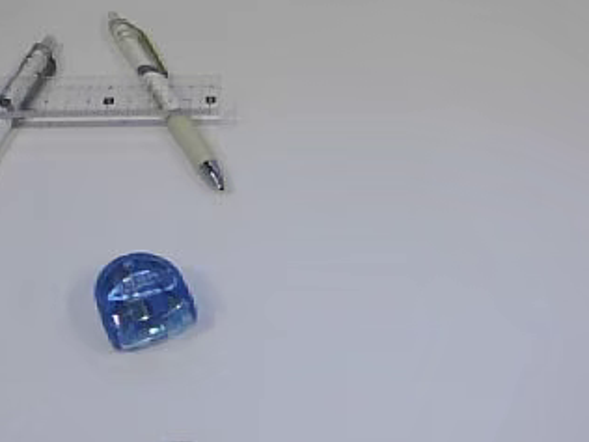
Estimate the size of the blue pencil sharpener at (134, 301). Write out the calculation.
Actual size ~ 3.6 cm
Endpoints: (99, 313), (185, 284)
Apparent size = sqrt((185 - 99)**2 + (313 - 284)**2) = 91 px
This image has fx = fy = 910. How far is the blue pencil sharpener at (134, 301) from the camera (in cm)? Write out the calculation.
Depth = focal length * actual size / apparent size = 910 * 3.6 / 91 = 36.0 cm
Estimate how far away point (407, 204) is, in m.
0.44
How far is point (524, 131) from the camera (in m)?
0.48
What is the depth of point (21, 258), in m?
0.41
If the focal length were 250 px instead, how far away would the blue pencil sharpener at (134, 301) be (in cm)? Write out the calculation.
Depth = focal length * actual size / apparent size = 250 * 3.6 / 91 = 9.9 cm
